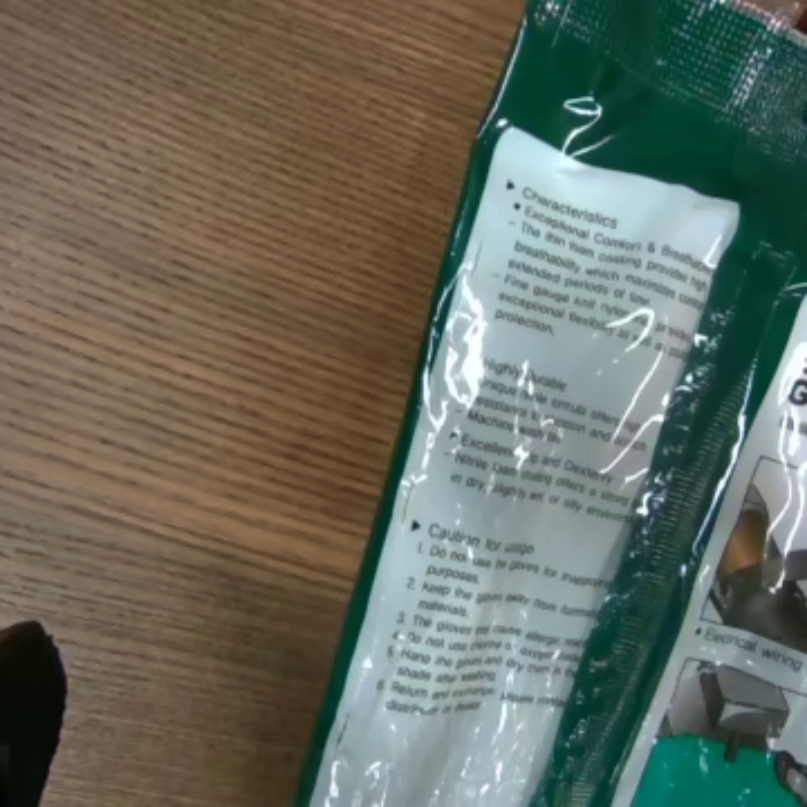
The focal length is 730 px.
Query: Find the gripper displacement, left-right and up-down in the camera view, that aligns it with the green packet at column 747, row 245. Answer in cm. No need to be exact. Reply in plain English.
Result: Translate 6 cm to the right and 4 cm up.
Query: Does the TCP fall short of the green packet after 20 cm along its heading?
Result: no
